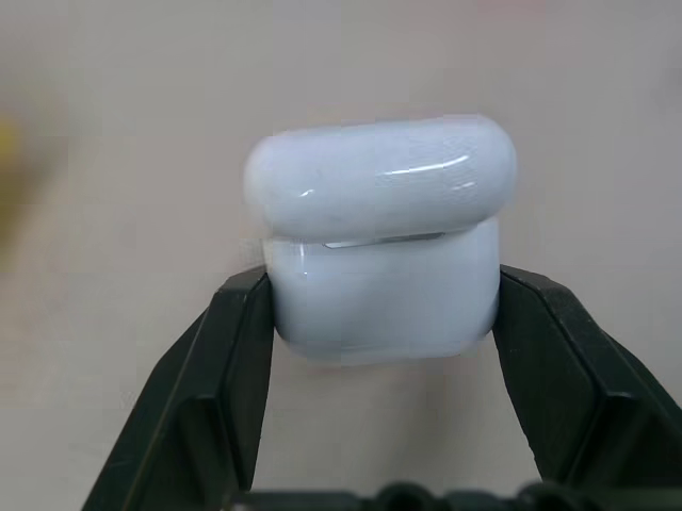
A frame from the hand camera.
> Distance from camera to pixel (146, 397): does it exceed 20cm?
nope
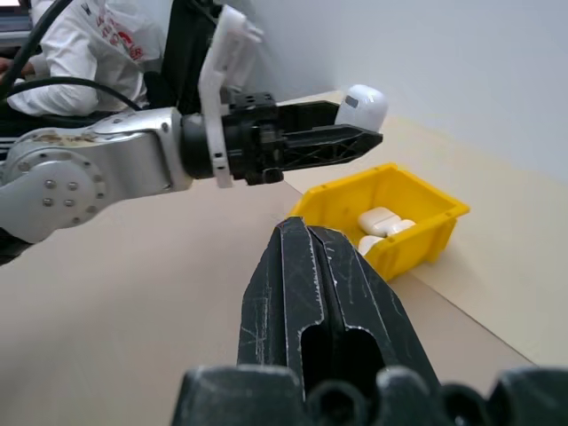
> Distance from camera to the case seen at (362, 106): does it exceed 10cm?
yep
